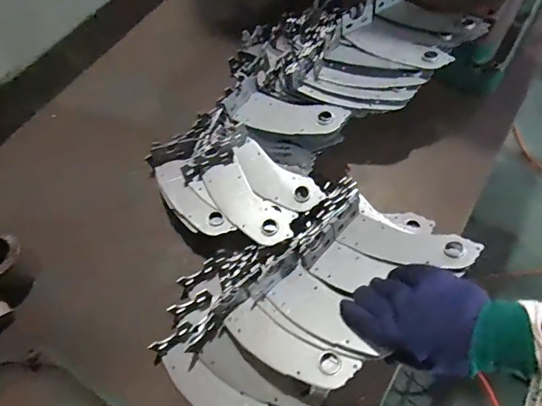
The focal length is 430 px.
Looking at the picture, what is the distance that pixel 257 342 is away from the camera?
1.787ft

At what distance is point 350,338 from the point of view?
0.502 metres

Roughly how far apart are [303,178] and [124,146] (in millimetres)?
428

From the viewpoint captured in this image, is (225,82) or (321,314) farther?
(225,82)

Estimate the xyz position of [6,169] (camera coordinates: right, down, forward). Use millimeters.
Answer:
(-486, -62, 792)

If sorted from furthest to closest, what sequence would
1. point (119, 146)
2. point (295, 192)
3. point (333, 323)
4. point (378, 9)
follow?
1. point (119, 146)
2. point (378, 9)
3. point (295, 192)
4. point (333, 323)

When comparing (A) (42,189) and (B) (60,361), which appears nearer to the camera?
(B) (60,361)

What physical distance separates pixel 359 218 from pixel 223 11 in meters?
0.529

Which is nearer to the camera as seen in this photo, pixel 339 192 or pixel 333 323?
pixel 333 323

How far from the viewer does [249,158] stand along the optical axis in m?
0.681

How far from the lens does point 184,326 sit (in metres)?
0.583

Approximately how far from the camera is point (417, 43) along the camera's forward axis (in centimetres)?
69.5

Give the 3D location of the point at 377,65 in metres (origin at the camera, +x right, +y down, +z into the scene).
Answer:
(0.169, -0.218, 0.685)

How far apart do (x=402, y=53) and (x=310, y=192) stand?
0.894 ft

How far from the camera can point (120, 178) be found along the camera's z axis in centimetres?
86.8

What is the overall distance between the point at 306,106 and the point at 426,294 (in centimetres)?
36.1

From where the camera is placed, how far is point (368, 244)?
0.589 m

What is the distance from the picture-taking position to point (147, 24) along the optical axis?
0.919 metres

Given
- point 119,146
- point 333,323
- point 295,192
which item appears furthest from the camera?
point 119,146

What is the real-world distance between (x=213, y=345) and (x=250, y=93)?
1.284ft

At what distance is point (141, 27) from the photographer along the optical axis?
0.913 meters

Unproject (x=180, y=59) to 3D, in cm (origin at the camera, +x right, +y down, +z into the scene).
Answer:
(-19.0, -30.1, 90.7)

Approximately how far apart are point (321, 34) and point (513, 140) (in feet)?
3.532
